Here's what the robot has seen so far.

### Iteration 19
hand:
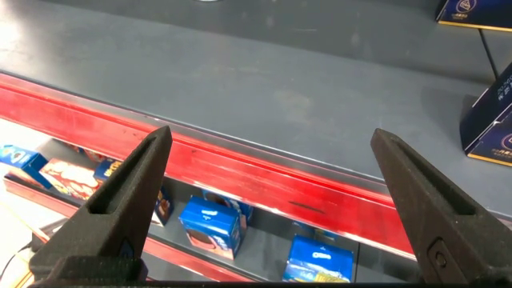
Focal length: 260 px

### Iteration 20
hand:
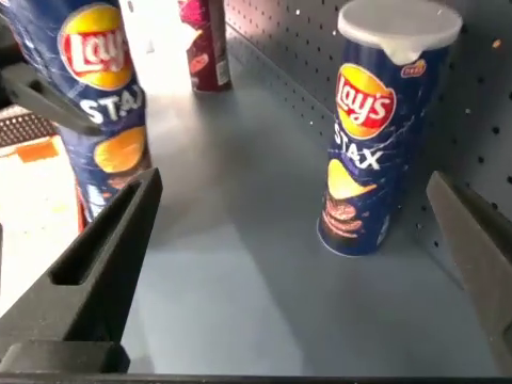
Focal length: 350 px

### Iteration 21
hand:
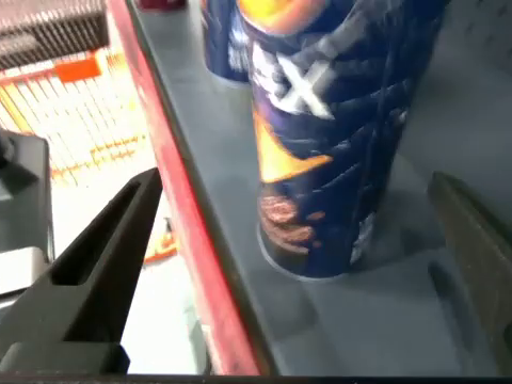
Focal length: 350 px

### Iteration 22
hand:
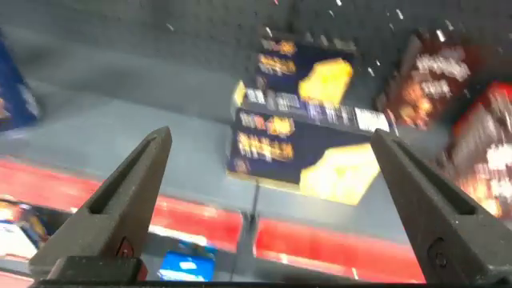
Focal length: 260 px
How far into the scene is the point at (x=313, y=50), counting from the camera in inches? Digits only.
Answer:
16.7
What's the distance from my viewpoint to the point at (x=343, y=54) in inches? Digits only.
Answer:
17.2
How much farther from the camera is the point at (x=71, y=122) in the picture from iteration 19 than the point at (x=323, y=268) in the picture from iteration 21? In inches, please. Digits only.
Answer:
2.1
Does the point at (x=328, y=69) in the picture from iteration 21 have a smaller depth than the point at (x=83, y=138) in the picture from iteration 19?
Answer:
yes
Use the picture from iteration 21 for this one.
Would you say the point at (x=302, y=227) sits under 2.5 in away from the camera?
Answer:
no
